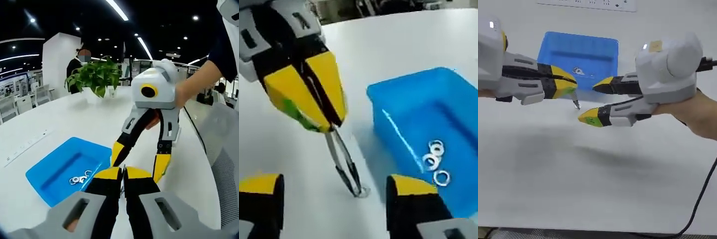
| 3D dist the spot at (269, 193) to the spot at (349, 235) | 0.09 m |
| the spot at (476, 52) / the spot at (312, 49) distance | 0.42 m |
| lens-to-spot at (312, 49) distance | 0.12 m |
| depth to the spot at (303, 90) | 0.11 m |
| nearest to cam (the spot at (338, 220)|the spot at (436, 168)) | the spot at (338, 220) |
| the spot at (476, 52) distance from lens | 0.38 m |
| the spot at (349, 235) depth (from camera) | 0.15 m |
